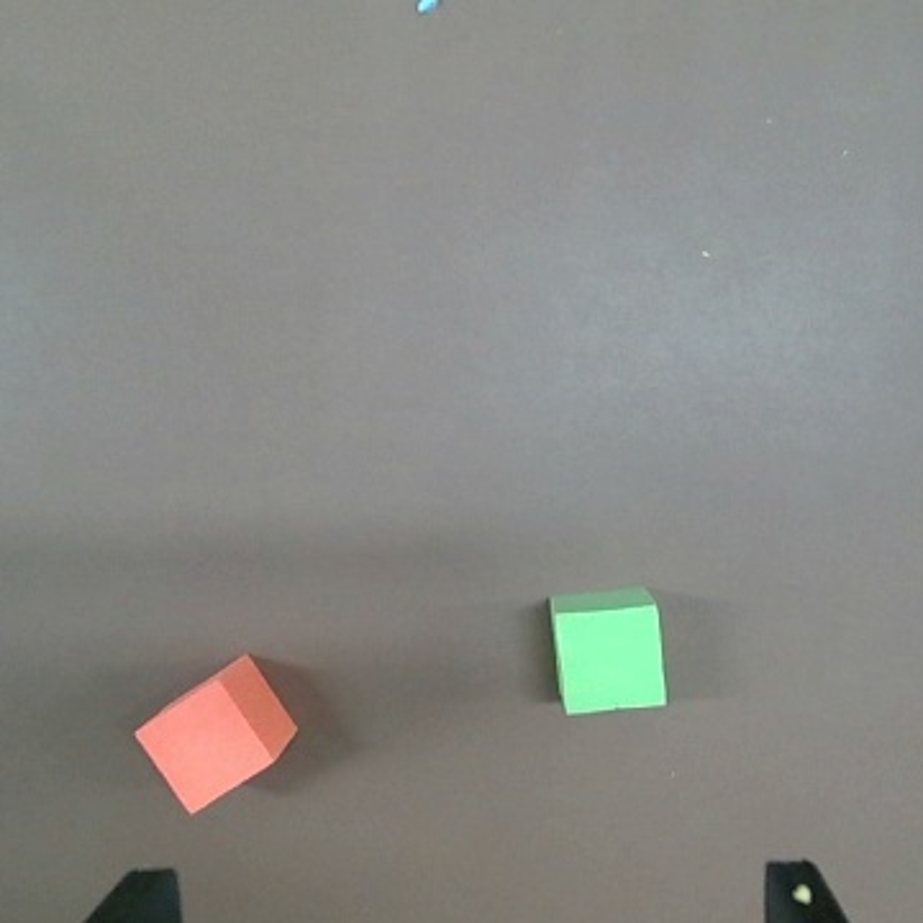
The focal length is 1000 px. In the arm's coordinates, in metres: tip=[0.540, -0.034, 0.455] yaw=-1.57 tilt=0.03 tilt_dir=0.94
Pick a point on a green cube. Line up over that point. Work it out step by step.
Green cube: pixel (606, 634)
Where the gripper would land: (533, 539)
Offset right in the picture ≈ 0.042 m
Offset up in the picture ≈ -0.048 m
Picture right, in the arm's axes = (cos(yaw), sin(yaw)) = (cos(-1.57), sin(-1.57)) = (0.001, -1.000)
Picture up, in the arm's axes = (-sin(yaw), cos(yaw)) = (1.000, 0.001)
Move = offset right * picture right + offset up * picture up = 0.042 * (0.001, -1.000) + (-0.048) * (1.000, 0.001) = (-0.048, -0.042) m
Target = tip + move = (0.540, -0.034) + (-0.048, -0.042) = (0.492, -0.076) m
Distance to move = sqrt((-0.048)^2 + (-0.042)^2) = 0.064 m
Lined up already (within 0.02 m)? 0.064 >= 0.02, so no
